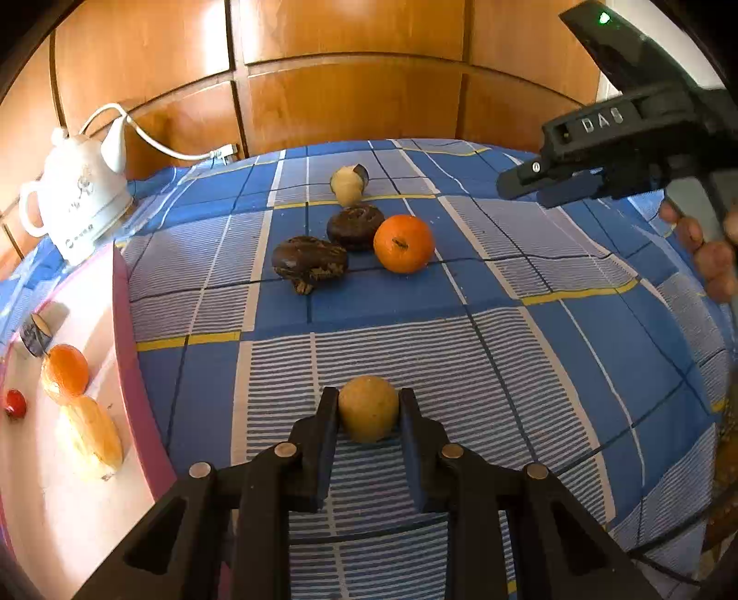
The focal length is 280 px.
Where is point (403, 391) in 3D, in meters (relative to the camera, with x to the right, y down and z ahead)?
(0.016, 0.029, 0.116)

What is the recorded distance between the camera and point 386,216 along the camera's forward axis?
242mm

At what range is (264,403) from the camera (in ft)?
0.415

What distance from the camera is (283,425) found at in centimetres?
12.0

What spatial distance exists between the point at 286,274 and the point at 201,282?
79 mm

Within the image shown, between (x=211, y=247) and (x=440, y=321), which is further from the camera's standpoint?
(x=211, y=247)

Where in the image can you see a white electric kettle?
(80,198)

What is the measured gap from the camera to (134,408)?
0.304ft

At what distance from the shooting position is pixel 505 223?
0.242 metres

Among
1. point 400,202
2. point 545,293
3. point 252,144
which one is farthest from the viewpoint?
point 252,144

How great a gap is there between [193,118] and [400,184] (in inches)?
14.90

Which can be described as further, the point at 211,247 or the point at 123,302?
the point at 211,247

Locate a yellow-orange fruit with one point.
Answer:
[94, 436]

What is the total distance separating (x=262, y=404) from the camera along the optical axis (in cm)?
12.6

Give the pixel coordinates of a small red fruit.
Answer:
(15,404)

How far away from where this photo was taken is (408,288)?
18.0 centimetres

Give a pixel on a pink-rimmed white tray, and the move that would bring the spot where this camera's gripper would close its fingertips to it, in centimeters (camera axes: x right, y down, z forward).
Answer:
(122,323), offset (-15.4, -3.4, 0.0)

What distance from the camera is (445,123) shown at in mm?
417

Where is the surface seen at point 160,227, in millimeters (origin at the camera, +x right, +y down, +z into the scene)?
(-228, -104, 240)

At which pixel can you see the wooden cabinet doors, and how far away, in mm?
(350, 83), 339 mm

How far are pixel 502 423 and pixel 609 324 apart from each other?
136mm

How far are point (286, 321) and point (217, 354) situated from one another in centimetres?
4.5

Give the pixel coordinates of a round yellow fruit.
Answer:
(367, 408)
